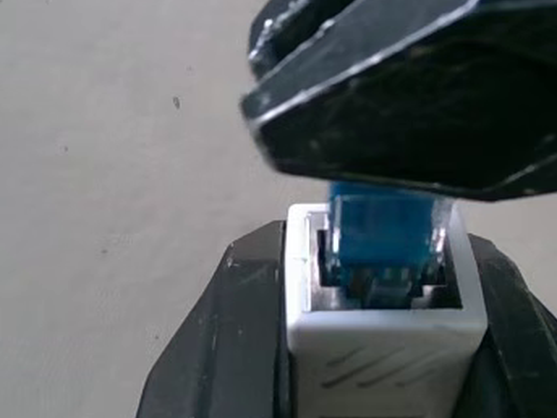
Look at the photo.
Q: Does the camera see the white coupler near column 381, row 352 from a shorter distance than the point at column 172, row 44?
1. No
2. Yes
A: 2. Yes
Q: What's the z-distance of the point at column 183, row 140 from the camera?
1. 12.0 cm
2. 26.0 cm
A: 1. 12.0 cm
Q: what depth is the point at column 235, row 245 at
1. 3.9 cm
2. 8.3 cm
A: 2. 8.3 cm
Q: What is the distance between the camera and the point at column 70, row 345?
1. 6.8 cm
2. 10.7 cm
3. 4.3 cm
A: 2. 10.7 cm
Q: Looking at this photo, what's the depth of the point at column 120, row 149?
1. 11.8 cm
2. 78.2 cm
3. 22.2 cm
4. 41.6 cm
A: 1. 11.8 cm
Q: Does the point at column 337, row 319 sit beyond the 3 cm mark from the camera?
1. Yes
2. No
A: 1. Yes
